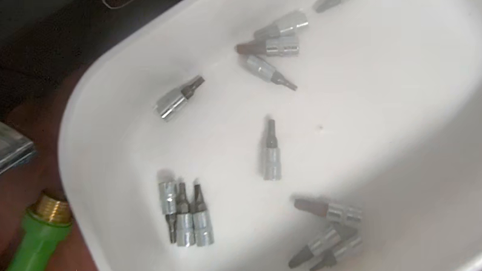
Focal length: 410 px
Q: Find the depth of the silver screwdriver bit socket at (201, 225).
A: ~0.244 meters
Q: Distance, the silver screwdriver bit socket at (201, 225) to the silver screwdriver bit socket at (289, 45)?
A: ~0.115 meters
